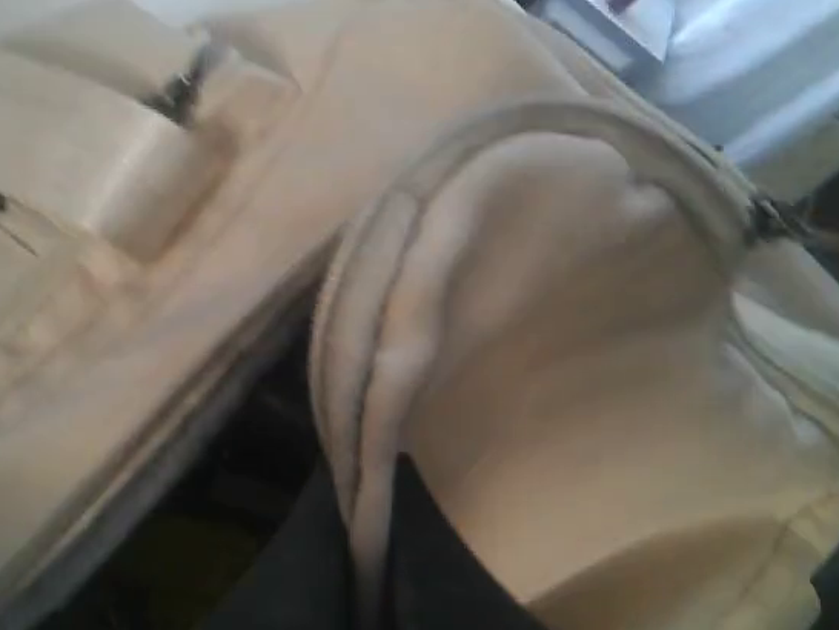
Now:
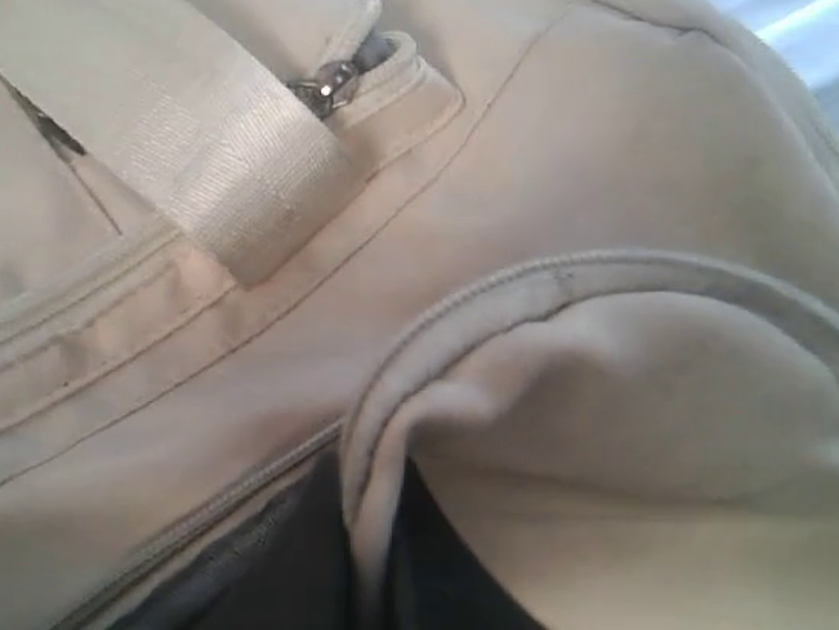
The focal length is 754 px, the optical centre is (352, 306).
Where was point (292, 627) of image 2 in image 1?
on the gripper
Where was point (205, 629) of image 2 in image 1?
on the gripper
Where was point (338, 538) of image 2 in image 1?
on the gripper
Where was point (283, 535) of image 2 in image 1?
on the gripper
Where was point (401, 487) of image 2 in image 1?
on the gripper
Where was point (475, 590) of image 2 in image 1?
on the gripper
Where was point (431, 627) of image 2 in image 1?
on the gripper
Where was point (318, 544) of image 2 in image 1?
on the gripper
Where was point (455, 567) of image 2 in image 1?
on the gripper
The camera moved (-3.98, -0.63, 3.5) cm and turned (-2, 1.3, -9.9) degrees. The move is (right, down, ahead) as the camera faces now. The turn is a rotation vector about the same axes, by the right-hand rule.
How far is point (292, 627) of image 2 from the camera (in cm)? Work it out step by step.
Same point in image 1: it moves with the camera, so can't triangulate
Estimated depth: about 7.1 cm
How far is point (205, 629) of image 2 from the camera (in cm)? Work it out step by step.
Same point in image 1: it moves with the camera, so can't triangulate
Estimated depth: about 7.1 cm
